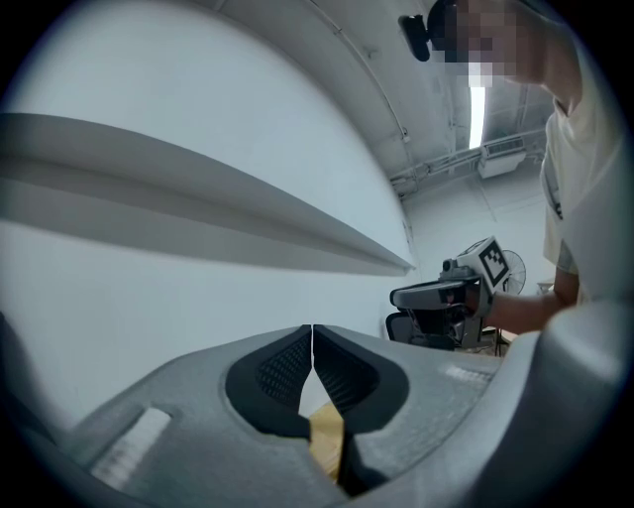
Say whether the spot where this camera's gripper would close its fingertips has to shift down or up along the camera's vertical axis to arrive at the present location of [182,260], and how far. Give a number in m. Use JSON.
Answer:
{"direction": "up", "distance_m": 0.032}

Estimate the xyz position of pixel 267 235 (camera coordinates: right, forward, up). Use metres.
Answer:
(-0.161, 0.493, 0.054)

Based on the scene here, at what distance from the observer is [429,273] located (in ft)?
8.317

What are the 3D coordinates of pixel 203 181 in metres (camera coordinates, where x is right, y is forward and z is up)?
(-0.255, 0.277, 0.161)

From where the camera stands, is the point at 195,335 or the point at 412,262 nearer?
the point at 195,335

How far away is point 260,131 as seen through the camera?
0.333 metres

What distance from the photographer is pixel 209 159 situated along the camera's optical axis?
225mm

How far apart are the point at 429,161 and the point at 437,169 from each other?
282mm

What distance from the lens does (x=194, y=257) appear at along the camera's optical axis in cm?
31.2

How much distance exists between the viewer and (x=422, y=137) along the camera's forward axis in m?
1.674

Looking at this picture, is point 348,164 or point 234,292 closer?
point 234,292

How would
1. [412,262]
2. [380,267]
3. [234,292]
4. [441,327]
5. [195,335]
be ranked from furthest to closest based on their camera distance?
[412,262] > [380,267] > [234,292] > [195,335] > [441,327]

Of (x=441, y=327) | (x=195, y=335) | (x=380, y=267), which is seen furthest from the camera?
(x=380, y=267)

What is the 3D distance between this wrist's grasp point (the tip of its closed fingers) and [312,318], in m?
0.486

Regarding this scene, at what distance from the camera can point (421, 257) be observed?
2678 mm

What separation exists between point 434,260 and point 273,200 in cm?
325.3

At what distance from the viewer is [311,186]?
446mm

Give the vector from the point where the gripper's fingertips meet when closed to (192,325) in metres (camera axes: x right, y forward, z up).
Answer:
(-0.292, 0.159, -0.119)

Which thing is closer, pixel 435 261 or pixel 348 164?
pixel 348 164

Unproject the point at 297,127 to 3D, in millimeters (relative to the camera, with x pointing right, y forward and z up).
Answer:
(-69, 485, 484)

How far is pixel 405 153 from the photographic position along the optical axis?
1913 millimetres

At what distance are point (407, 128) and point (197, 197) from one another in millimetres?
2616

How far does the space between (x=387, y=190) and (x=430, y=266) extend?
6.108 feet

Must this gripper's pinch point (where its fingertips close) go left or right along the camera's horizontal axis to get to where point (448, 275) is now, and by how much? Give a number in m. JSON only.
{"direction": "right", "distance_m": 0.213}

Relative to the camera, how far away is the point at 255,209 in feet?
1.407

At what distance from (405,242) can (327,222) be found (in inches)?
74.14

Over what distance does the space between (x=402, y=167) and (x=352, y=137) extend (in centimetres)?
163.8
